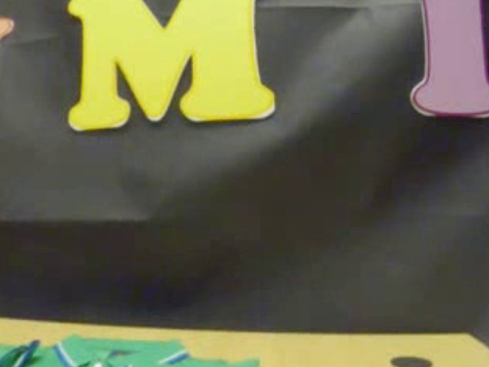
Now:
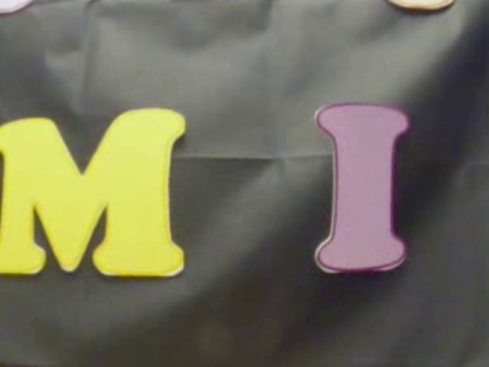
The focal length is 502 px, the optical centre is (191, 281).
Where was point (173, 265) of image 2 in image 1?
[264, 107]
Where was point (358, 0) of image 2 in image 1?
out of view
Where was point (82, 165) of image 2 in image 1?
[163, 20]
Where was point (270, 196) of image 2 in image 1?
[360, 41]
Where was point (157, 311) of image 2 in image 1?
[249, 155]
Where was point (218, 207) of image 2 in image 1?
[307, 52]
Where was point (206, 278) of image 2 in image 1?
[298, 119]
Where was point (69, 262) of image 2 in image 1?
[156, 112]
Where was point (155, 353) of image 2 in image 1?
[250, 203]
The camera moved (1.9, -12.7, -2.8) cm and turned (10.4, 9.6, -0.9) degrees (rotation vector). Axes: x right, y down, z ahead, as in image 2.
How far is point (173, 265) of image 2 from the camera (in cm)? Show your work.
Match in image 1: (264, 107)
Lens distortion: too large to triangulate
Estimated depth ≈ 79.2 cm
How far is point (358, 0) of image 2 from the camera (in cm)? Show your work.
Match in image 1: out of view, so can't triangulate
Estimated depth ≈ 78.8 cm
